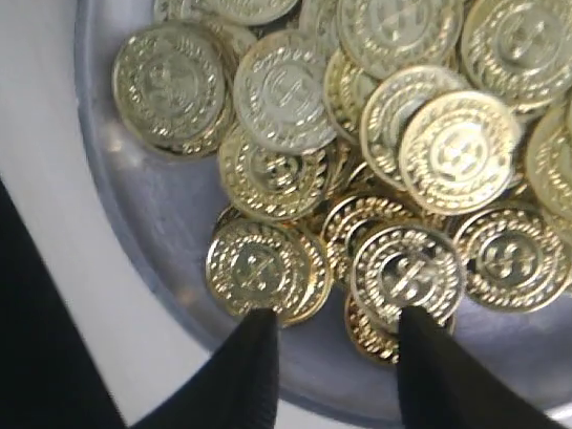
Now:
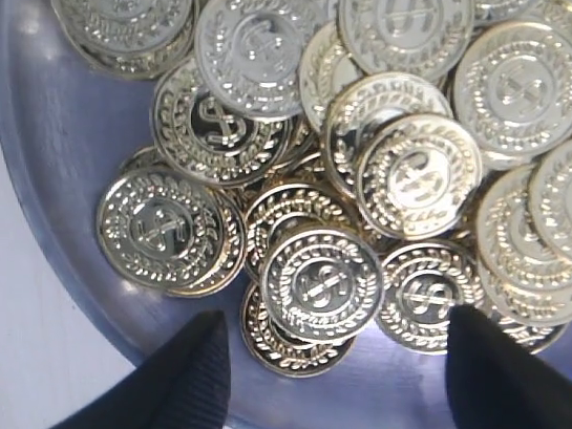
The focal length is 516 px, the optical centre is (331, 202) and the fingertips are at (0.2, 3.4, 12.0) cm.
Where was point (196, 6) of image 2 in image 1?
[229, 81]
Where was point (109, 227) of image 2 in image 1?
[218, 282]
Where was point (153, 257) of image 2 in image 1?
[258, 296]
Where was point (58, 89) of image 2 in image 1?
[149, 186]
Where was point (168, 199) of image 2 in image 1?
[255, 244]
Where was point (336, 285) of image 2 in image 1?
[418, 274]
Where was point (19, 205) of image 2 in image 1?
[151, 292]
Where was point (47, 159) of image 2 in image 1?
[157, 244]
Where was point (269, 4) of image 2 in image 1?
[283, 56]
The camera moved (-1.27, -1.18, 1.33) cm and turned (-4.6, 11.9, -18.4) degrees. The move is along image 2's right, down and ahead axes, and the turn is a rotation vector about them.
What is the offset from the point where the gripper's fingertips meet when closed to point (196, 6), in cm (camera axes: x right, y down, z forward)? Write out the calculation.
Match in image 1: (229, 81)
Lens distortion: small
With the camera's turn undone = (229, 81) rotated by (4.6, -11.9, 18.4) degrees = (164, -18)
Parallax in x = 164 − 196 = -32 px
Pixels from centre = 164 − 331 = -167 px
Depth = (focal length × move right − pixels from centre × move ahead) ÷ parallax = (516 × (-1.27) − (-167) × 1.33) ÷ (-32) = (-655.32 − (-222.11)) ÷ (-32) = -433.21 ÷ (-32) = 13.5 cm
Right of the camera = (x − centre x) × depth ÷ focal length = (196 − 331) × 13.5 ÷ 516 = -3.5 cm
Down from the camera = (y − centre y) × depth ÷ focal length = (6 − 202) × 13.5 ÷ 516 = -5.1 cm
Offset = (right, down, depth) − fingertips = (-3.5, -5.1, 13.5) − (0.2, 3.4, 12.0) = (-3.7, -8.5, 1.5) cm
Between the fingers? no
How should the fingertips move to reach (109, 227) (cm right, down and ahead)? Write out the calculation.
Match in image 1: (218, 282)
Lens distortion: small
With the camera's turn undone = (218, 282) rotated by (4.6, -11.9, 18.4) degrees = (87, 185)
Parallax in y = 185 − 227 = -42 px
Pixels from centre = 185 − 202 = -17 px
Depth = (focal length × move down − pixels from centre × move ahead) ÷ parallax = (516 × (-1.18) − (-17) × 1.33) ÷ (-42) = (-608.88 − (-22.61)) ÷ (-42) = -586.27 ÷ (-42) = 14.0 cm
Right of the camera = (x − centre x) × depth ÷ focal length = (109 − 331) × 14.0 ÷ 516 = -6.0 cm
Down from the camera = (y − centre y) × depth ÷ focal length = (227 − 202) × 14.0 ÷ 516 = 0.7 cm
Offset = (right, down, depth) − fingertips = (-6.0, 0.7, 14.0) − (0.2, 3.4, 12.0) = (-6.2, -2.7, 2.0) cm
Between the fingers? no
